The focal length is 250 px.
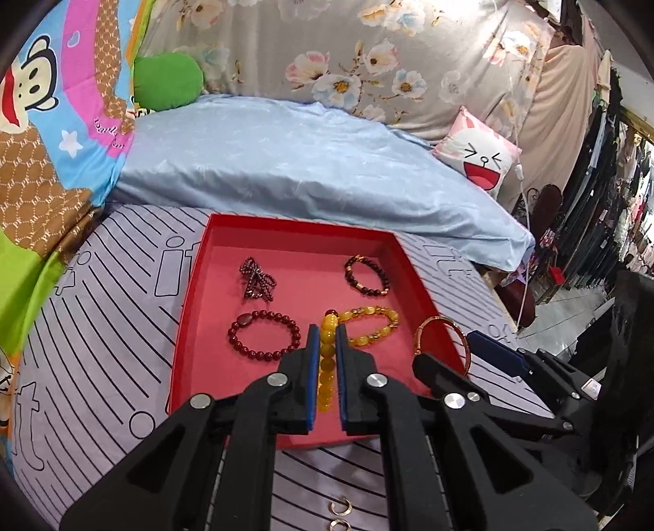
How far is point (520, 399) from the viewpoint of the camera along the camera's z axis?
0.225 meters

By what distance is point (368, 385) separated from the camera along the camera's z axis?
74mm

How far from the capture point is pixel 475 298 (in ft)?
1.171

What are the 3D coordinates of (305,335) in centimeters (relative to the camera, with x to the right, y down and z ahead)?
(-2.1, 6.9, 24.2)

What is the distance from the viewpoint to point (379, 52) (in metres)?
0.794

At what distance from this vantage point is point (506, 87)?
75.6cm

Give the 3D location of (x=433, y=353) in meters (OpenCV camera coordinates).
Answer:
(0.112, 0.092, 0.236)

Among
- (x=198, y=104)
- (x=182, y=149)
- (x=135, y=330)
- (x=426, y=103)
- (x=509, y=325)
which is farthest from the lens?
(x=426, y=103)

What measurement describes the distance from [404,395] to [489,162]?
1206mm

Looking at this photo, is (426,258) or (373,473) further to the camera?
(426,258)

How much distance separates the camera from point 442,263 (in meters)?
0.407

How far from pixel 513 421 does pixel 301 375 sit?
0.326ft

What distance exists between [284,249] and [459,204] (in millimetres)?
523

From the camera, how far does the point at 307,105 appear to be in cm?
96.8

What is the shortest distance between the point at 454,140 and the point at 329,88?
2.045ft

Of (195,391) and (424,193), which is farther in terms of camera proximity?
(424,193)

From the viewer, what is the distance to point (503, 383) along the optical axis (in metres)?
0.241

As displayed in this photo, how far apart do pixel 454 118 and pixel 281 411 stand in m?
1.404

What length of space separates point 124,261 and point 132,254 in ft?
0.053

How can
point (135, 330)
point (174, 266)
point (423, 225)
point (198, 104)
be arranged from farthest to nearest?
point (198, 104)
point (423, 225)
point (174, 266)
point (135, 330)

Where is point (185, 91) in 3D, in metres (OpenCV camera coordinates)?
(-0.552, -0.682, 0.691)

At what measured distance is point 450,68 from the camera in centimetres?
81.7

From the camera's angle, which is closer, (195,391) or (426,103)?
(195,391)
